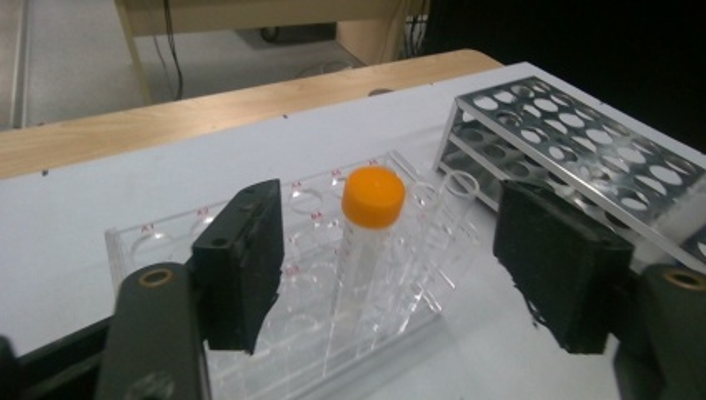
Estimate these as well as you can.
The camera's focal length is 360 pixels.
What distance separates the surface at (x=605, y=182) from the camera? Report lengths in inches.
I'd estimate 8.7 inches.
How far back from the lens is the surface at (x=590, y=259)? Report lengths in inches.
Somewhere near 2.7 inches.
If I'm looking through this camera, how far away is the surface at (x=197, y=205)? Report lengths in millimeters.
Approximately 267 millimeters.
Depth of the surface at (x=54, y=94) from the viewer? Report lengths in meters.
Looks like 1.577 meters.
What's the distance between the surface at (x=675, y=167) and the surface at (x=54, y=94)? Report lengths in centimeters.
Somewhere around 208.0 centimeters.
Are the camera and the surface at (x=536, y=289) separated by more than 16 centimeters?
no
